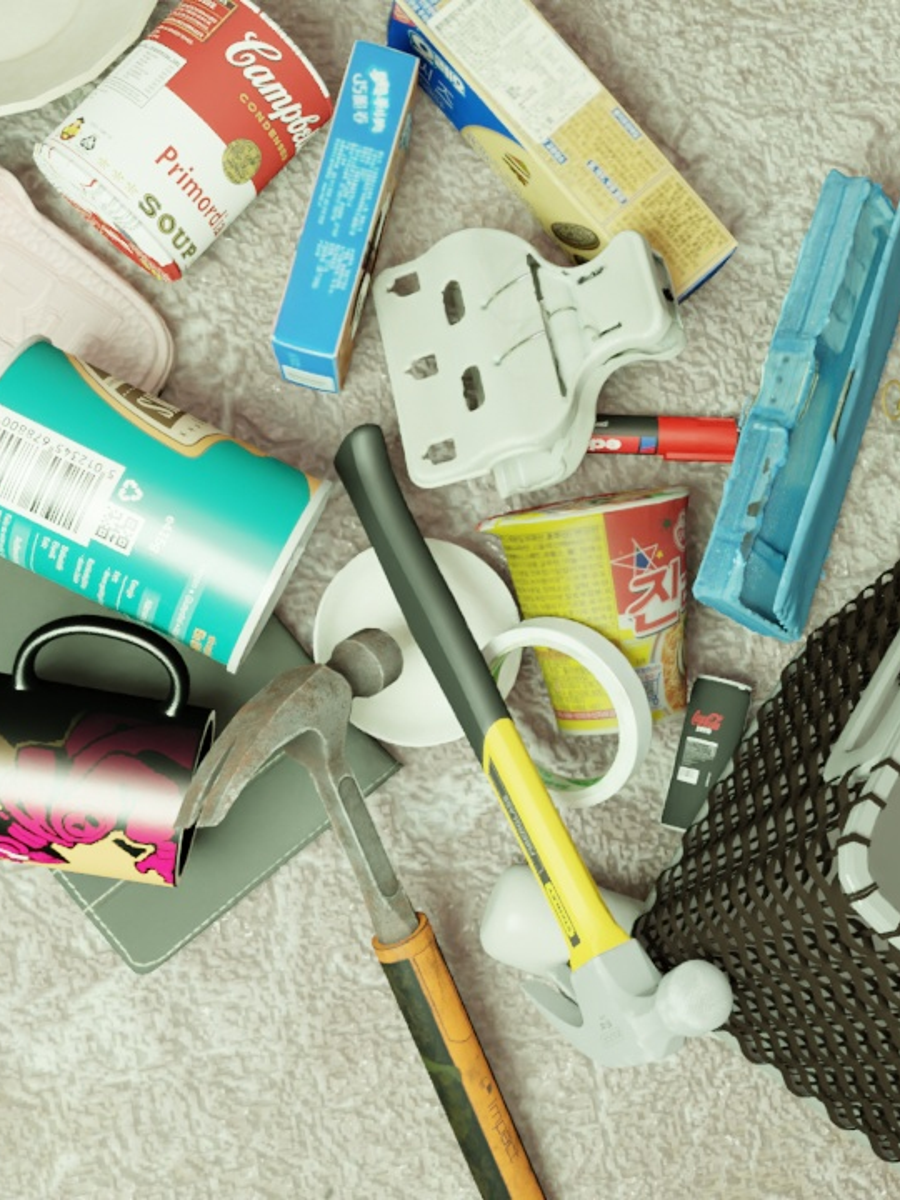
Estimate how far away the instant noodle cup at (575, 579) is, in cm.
76.2
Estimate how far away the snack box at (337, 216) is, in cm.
74.8
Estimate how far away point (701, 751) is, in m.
0.777
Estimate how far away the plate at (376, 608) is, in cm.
77.0
